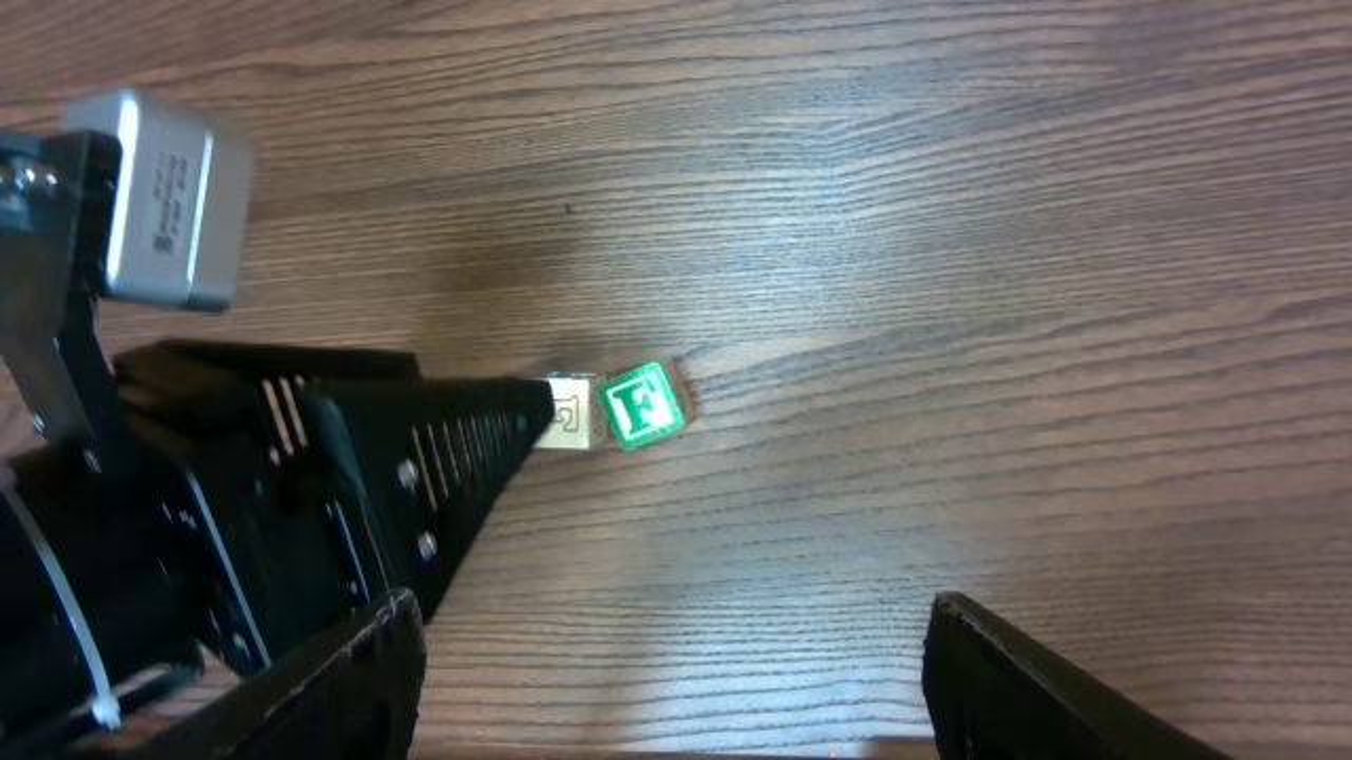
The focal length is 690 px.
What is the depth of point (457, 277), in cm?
32.9
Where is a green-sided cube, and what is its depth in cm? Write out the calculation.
Pixel: (641, 402)
Edge pixels: (627, 371), (656, 439)
Apparent size = sqrt((656 - 627)**2 + (439 - 371)**2) = 74 px
Actual size ~ 3.1 cm
Depth = focal length * actual size / apparent size = 690 * 3.1 / 74 = 28.9 cm
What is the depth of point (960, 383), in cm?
29.1
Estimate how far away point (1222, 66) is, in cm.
26.2
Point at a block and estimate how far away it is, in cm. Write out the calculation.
Pixel: (579, 431)
Edge pixels: (573, 374), (573, 448)
Apparent size = 448 - 374 = 74 px
Actual size ~ 3.2 cm
Depth = focal length * actual size / apparent size = 690 * 3.2 / 74 = 29.8 cm
